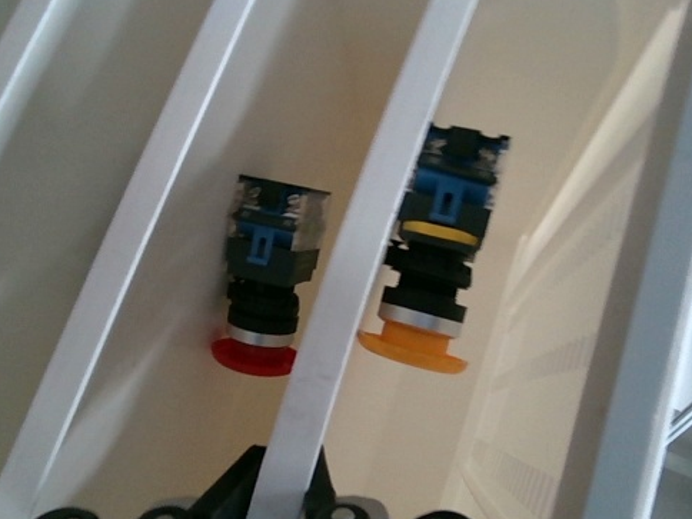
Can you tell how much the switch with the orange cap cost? No, I can't tell its price from a photo.
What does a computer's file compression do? It makes files take up less storage space by encoding their data more efficiently.
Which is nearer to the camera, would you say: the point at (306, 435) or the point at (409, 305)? the point at (306, 435)
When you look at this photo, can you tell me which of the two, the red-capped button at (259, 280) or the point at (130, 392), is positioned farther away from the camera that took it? the red-capped button at (259, 280)
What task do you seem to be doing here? I seem to be reaching toward push-button switches in a light-coloured bin, probably to pick one up.
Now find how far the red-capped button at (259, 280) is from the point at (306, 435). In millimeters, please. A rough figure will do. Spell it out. one hundred four millimetres
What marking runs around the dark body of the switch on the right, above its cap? A yellow band
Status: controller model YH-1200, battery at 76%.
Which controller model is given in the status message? The controller model is YH-1200.
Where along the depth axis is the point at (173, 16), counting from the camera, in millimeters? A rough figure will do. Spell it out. two hundred forty-three millimetres
